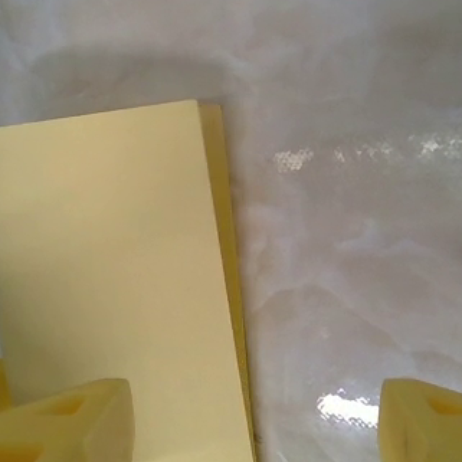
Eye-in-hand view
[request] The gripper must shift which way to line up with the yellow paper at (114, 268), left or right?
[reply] left
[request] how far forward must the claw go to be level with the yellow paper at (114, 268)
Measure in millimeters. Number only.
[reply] 61
